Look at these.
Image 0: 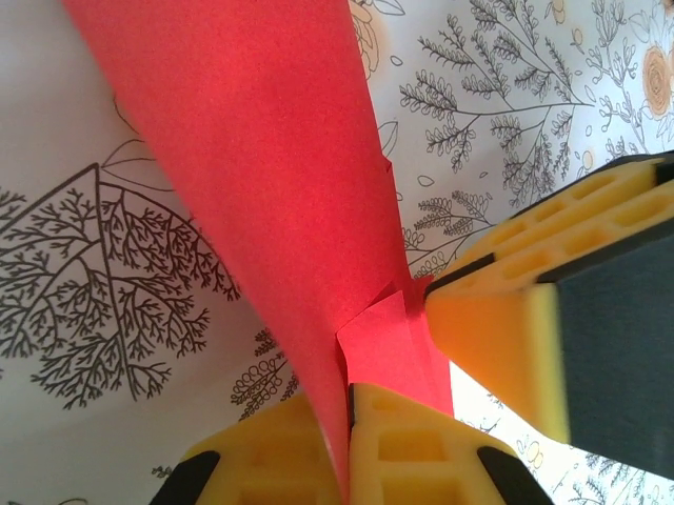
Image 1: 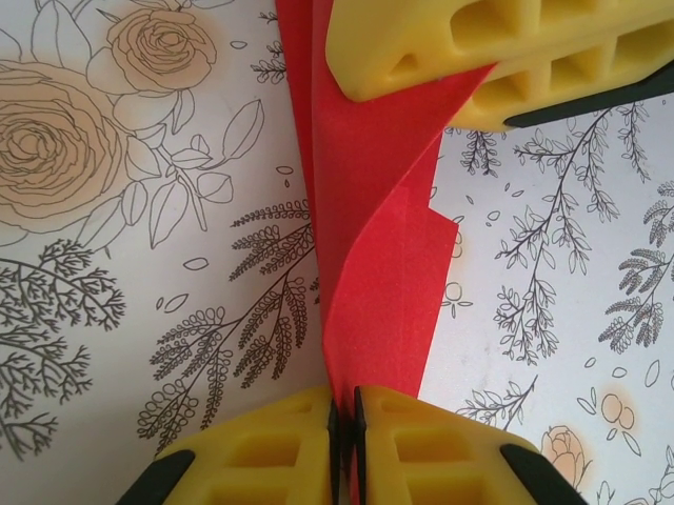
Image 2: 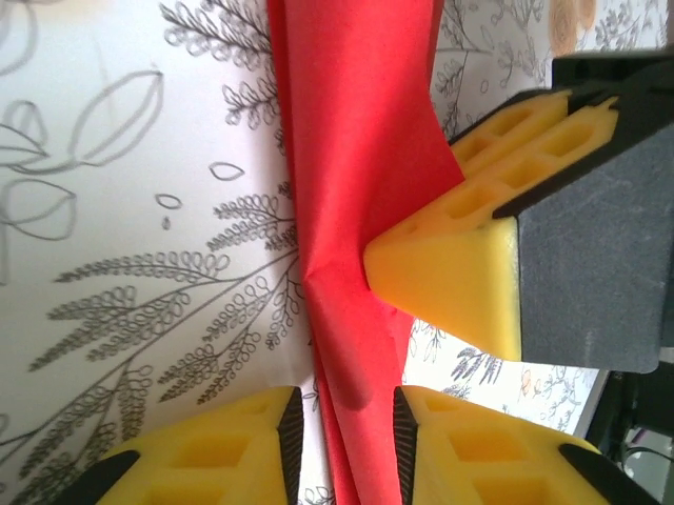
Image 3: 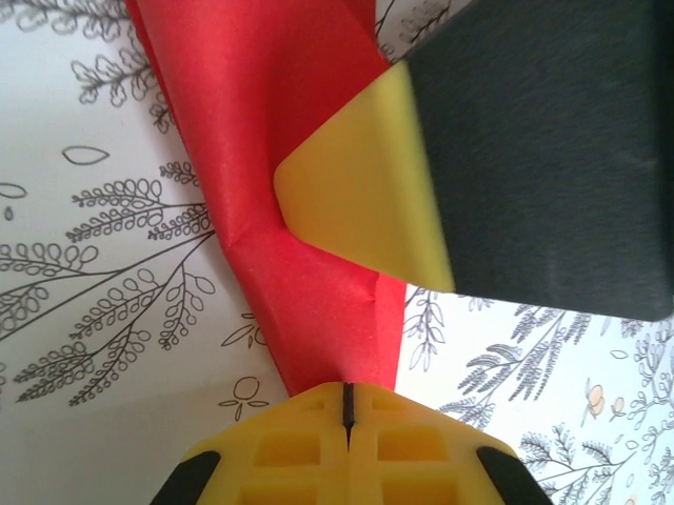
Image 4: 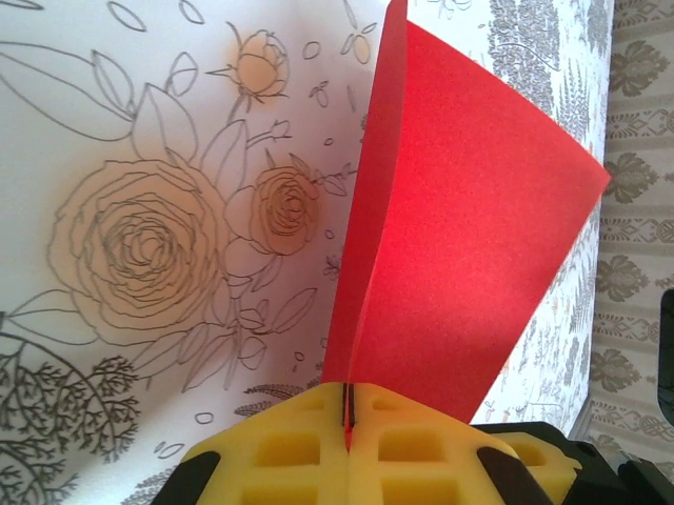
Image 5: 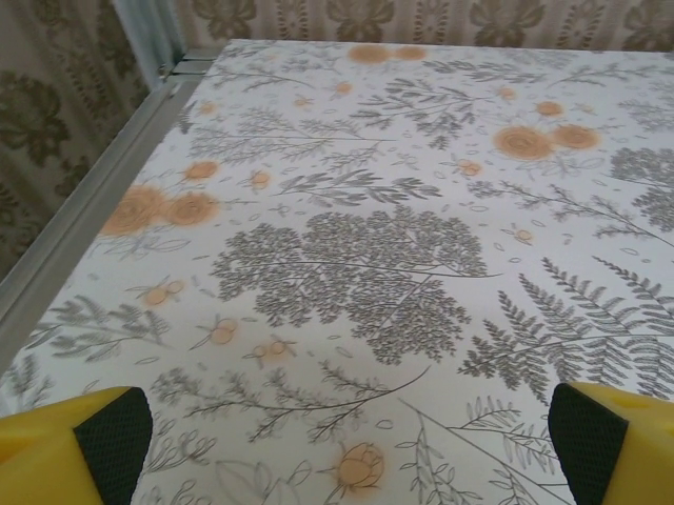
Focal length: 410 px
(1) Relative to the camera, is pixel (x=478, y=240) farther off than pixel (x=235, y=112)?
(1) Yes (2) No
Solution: (2)
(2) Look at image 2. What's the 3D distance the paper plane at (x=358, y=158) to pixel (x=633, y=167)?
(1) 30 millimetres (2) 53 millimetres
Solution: (2)
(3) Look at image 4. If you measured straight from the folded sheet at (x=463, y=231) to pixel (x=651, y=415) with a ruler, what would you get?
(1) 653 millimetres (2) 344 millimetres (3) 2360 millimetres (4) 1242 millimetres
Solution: (1)
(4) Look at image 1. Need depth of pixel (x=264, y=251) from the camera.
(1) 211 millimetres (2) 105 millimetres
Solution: (2)
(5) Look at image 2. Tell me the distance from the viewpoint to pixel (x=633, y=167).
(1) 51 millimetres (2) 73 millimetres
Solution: (2)
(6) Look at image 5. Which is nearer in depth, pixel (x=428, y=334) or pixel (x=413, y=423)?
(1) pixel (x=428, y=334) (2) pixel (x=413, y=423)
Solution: (2)
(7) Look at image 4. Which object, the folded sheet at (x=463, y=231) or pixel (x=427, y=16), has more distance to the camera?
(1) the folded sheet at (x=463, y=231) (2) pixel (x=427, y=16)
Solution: (2)
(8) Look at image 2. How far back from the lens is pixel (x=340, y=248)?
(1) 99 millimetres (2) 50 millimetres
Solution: (1)
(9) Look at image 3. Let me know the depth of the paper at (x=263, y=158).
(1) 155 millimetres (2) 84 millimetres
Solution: (2)
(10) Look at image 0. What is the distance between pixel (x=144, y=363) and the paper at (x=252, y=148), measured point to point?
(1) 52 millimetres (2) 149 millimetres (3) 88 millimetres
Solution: (1)
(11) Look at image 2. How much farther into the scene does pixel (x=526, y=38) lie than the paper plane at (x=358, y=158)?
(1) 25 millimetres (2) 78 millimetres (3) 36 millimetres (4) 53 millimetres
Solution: (2)
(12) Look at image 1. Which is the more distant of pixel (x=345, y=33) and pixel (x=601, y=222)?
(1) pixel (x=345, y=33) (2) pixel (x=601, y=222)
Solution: (2)
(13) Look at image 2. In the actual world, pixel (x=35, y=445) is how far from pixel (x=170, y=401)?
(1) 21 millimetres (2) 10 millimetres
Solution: (1)
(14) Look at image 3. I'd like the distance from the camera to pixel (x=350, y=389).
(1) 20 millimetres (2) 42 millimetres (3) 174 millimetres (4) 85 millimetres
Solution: (4)
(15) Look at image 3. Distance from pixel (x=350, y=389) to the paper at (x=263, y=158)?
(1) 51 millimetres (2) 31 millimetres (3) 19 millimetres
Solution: (1)
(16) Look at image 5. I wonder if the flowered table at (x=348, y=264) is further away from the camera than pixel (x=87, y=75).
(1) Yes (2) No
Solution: (2)
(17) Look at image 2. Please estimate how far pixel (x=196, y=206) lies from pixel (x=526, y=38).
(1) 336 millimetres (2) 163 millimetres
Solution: (2)
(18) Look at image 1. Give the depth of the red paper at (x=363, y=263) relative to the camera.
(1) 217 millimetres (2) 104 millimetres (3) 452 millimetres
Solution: (2)
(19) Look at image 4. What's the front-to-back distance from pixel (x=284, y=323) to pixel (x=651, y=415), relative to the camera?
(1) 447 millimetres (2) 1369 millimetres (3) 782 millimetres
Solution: (1)
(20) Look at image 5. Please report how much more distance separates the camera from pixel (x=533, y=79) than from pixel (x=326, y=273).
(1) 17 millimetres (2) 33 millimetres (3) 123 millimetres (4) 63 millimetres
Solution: (3)
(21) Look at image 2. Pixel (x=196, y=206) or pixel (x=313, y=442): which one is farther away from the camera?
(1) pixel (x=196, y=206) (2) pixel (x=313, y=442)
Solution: (2)
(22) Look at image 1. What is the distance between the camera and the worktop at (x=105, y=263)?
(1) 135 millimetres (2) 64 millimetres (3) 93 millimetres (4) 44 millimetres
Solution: (3)
